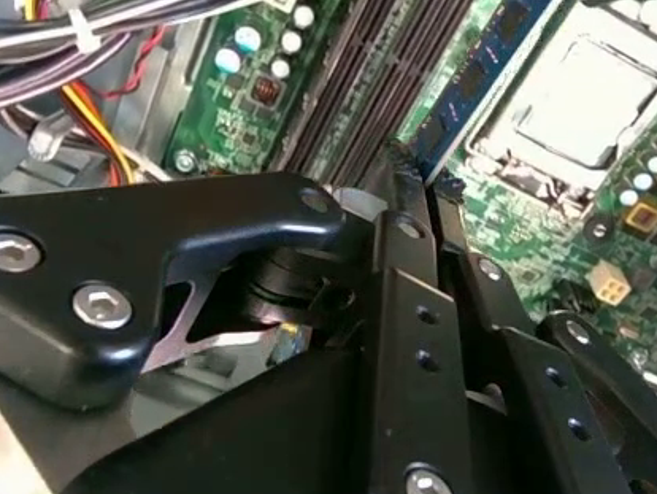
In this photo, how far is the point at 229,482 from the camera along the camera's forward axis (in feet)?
0.209

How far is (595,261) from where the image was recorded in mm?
239

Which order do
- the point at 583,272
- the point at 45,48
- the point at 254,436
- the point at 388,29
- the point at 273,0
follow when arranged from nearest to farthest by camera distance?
1. the point at 254,436
2. the point at 45,48
3. the point at 273,0
4. the point at 388,29
5. the point at 583,272

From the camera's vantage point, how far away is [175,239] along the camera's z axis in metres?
0.088

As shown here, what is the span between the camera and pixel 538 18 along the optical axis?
140mm

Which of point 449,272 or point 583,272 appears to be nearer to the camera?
point 449,272

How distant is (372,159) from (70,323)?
15.9 cm

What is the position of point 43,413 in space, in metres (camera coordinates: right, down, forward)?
(-0.030, 0.018, 0.069)

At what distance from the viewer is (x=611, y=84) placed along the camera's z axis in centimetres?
19.6

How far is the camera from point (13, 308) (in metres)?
0.067

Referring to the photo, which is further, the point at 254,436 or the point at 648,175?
the point at 648,175

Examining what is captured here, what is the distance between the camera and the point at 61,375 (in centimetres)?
6.8

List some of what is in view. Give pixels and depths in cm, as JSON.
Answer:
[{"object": "square silver processor socket", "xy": [572, 104], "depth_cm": 19.9}, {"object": "thin blue ram stick", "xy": [524, 8], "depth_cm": 14.6}]

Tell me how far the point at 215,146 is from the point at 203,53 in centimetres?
3.2

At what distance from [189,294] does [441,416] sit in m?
0.042

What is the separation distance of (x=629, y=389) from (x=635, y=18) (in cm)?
13.2

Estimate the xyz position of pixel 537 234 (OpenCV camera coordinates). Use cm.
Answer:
(7.9, -0.5, 23.4)

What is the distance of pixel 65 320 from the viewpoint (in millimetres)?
69
